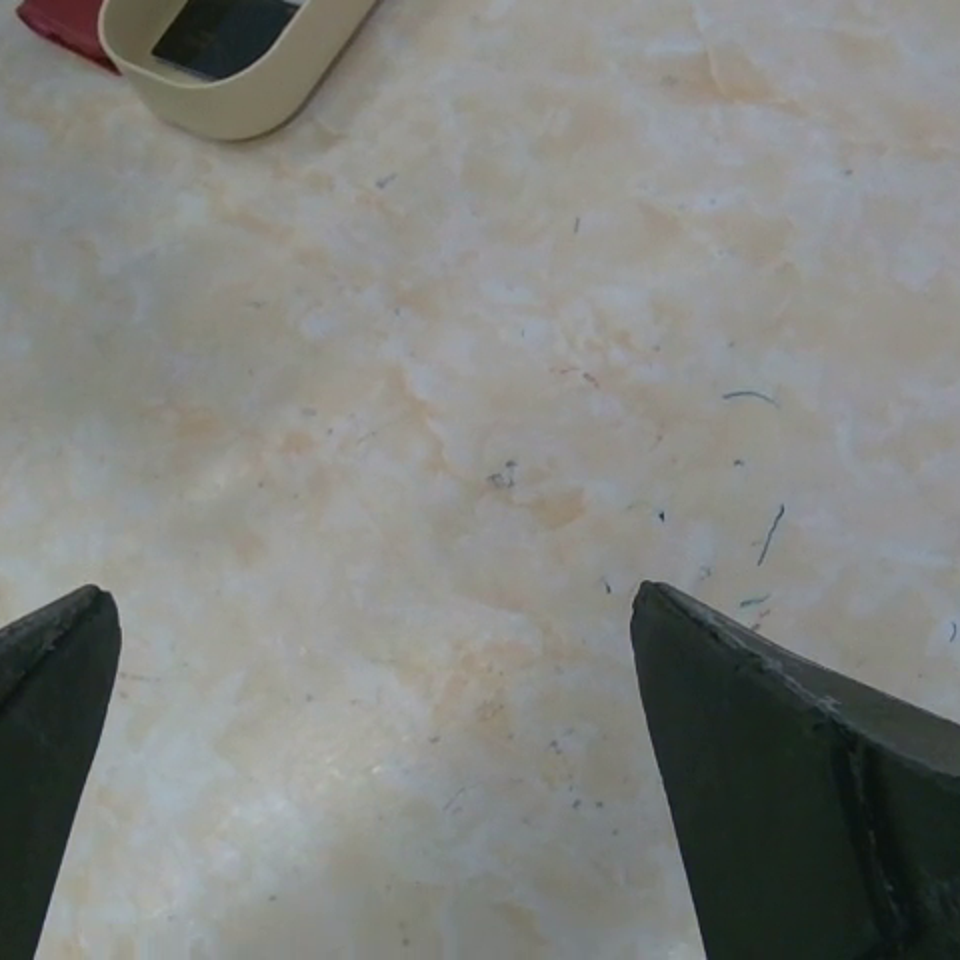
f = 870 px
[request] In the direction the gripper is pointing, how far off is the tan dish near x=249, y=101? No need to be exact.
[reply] 31 centimeters
